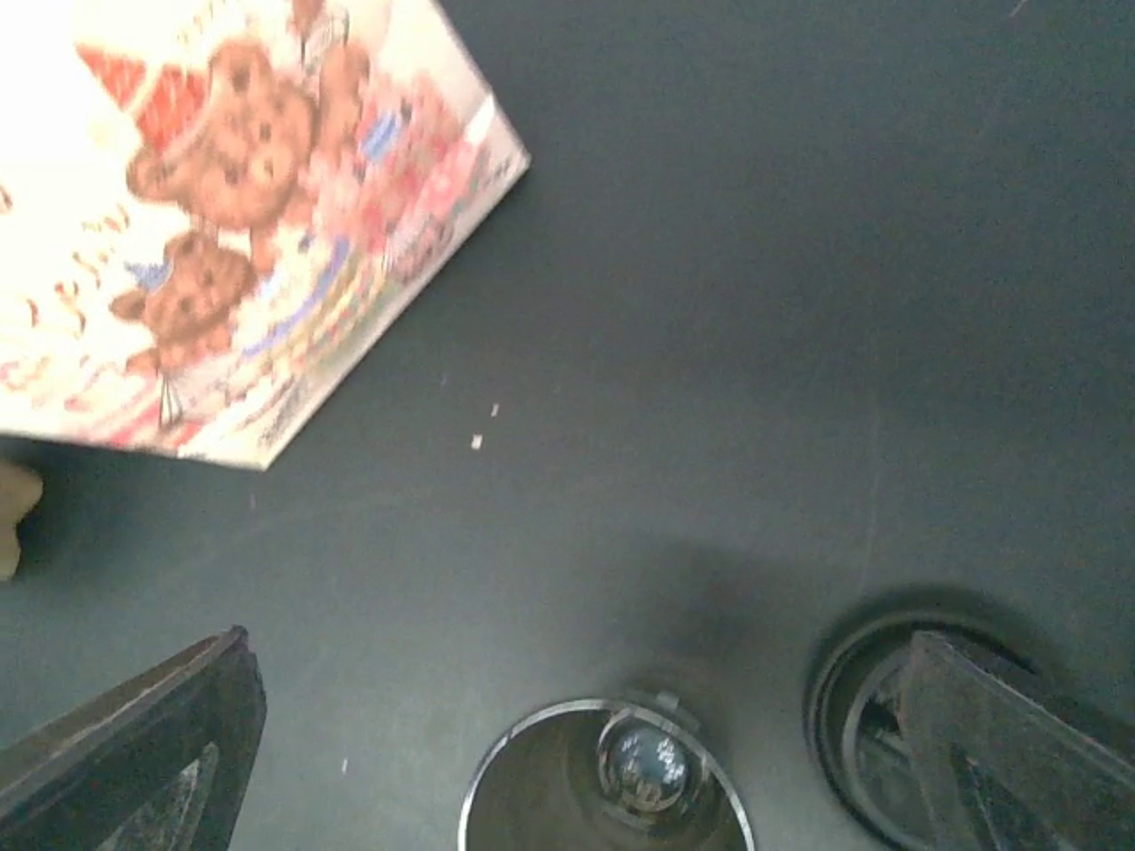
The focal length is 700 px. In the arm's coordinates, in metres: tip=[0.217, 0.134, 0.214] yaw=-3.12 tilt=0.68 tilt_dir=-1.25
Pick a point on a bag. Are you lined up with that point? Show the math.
Bag: pixel (242, 178)
Where the gripper would land, going straight down: (696, 598)
Error right in the image ≈ -0.128 m
Error up in the image ≈ 0.137 m
Image right, in the arm's axes = (cos(yaw), sin(yaw)) = (cos(-3.12), sin(-3.12)) = (-1.000, -0.022)
Image up, in the arm's axes = (-sin(yaw), cos(yaw)) = (0.022, -1.000)
Move = error right × image right + error up × image up = -0.128 × (-1.000, -0.022) + 0.137 × (0.022, -1.000) = (0.131, -0.134) m
Target = tip + move = (0.217, 0.134) + (0.131, -0.134) = (0.348, 0.000) m
Distance to move = √(0.131² + (-0.134)²) = 0.187 m
Lined up (within 0.02 m)? 0.187 ≥ 0.02, so no
